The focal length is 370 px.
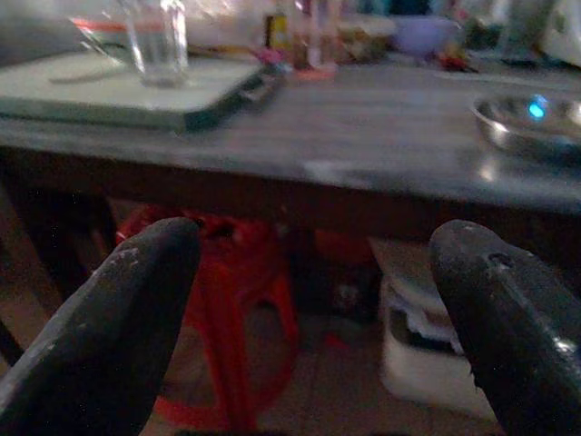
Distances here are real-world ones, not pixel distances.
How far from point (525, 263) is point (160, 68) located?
1.489ft

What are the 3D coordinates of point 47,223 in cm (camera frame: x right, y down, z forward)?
(-33.4, 1.1, 49.5)

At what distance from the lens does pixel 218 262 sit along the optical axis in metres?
0.58

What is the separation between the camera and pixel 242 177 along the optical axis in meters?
0.32

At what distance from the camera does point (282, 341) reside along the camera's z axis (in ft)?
3.02

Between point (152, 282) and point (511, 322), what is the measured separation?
6.5 cm

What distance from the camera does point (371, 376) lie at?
871 mm

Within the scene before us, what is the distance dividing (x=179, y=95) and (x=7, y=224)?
294 mm

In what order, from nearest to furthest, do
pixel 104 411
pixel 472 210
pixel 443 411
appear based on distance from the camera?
pixel 104 411
pixel 472 210
pixel 443 411

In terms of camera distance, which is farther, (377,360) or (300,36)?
(377,360)

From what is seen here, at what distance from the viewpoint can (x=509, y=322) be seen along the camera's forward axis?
0.06 m

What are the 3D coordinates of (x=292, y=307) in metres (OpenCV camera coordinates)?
(-0.002, 0.206, 0.829)

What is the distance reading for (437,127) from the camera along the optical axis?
1.262ft

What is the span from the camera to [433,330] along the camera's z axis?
0.69 m

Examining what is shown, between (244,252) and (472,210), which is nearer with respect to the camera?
(472,210)

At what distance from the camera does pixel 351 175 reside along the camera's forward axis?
301 mm

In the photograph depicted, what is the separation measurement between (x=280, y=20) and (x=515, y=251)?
579 millimetres

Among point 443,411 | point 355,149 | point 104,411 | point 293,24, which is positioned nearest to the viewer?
point 104,411

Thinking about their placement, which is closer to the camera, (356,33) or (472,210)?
(472,210)

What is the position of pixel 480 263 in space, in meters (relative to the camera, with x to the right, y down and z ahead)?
(0.038, 0.010, 0.075)

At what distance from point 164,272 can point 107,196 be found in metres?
0.35

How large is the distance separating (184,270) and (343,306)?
3.083ft

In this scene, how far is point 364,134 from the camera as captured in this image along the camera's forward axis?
371 millimetres
